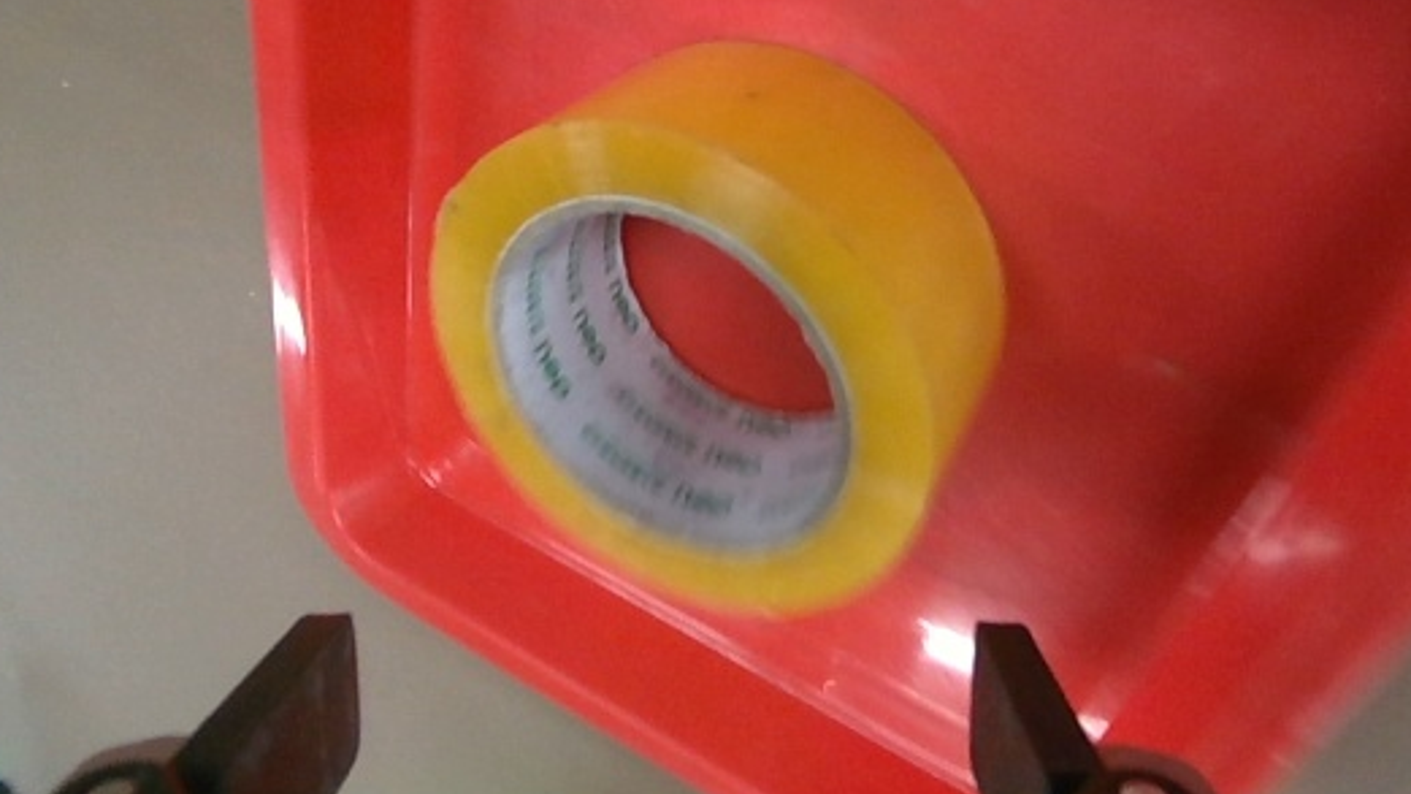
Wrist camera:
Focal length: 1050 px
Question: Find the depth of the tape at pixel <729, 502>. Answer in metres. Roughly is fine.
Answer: 0.23 metres

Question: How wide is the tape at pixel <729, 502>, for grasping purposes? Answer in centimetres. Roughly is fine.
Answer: 12 centimetres

